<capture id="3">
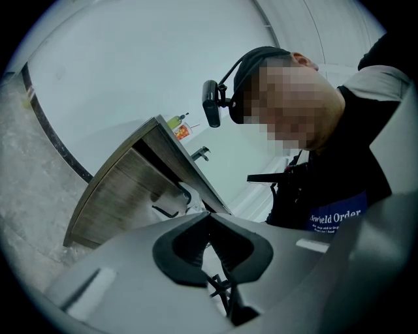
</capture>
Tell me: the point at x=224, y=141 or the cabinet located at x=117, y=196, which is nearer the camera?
the cabinet located at x=117, y=196
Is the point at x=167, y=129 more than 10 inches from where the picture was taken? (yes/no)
no
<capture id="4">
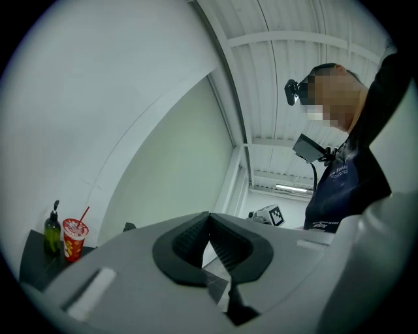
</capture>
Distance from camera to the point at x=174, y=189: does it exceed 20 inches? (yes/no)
yes
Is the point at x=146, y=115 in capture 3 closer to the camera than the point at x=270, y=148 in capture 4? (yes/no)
yes
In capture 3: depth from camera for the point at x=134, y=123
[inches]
20.9 inches
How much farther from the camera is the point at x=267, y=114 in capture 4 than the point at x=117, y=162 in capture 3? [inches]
51.2 inches
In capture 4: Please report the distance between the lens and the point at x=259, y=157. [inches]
102.9 inches
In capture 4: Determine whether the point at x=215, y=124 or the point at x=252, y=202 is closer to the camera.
the point at x=215, y=124
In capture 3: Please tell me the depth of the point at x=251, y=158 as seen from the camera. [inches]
62.3 inches
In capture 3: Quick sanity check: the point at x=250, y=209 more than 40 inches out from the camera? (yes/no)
yes
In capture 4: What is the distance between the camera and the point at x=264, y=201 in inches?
154.9 inches
